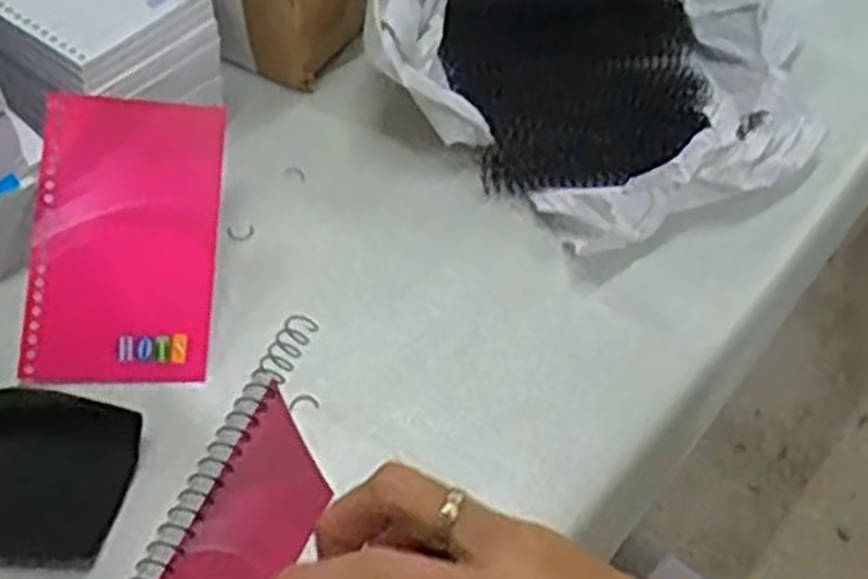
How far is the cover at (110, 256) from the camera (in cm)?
45.0
